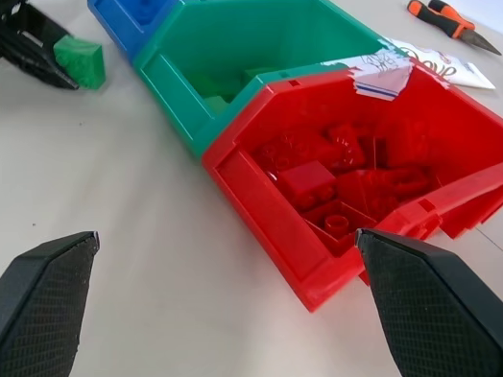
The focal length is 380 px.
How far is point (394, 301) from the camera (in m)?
0.085
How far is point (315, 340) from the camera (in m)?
0.219
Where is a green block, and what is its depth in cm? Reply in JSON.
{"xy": [81, 58], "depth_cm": 29.1}
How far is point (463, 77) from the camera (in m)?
0.460
